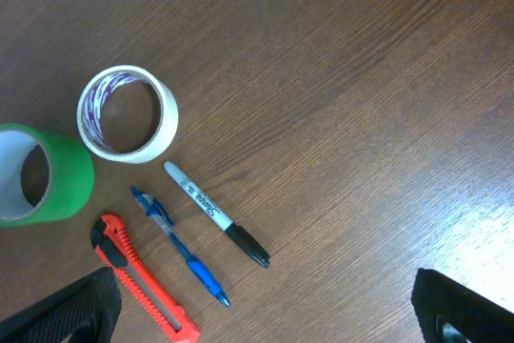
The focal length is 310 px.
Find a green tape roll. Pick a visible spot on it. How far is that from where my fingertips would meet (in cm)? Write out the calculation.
Where the fingertips would meet: at (267, 284), depth ≈ 9.5 cm
Green tape roll: at (1, 148), depth ≈ 28.3 cm
Ahead = object depth - fingertip depth = 28.3 - 9.5 = 18.8 cm
Right of the fingertips ≈ -24.8 cm
Down from the fingertips ≈ -5.6 cm
Straight-line distance = sqrt(ahead^2 + right^2 + down^2) = sqrt(18.8^2 + (-24.8)^2 + (-5.6)^2) = 31.6 cm
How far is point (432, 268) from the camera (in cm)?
27.4
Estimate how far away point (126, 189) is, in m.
0.307
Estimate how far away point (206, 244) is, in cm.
29.5
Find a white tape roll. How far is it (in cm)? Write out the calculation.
Pixel: (117, 75)
Edge pixels: (78, 106), (177, 122)
Span in pixels = sqrt((177 - 78)^2 + (122 - 106)^2) = 100 px
True span ≈ 9.3 cm
Distance = focal length * true span / span in pixels = 310 * 9.3 / 100 = 28.8 cm
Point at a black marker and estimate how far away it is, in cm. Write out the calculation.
Pixel: (234, 230)
Edge pixels: (164, 163), (269, 264)
Span in pixels = sqrt((269 - 164)^2 + (264 - 163)^2) = 146 px
True span ≈ 13.6 cm
Distance = focal length * true span / span in pixels = 310 * 13.6 / 146 = 28.9 cm
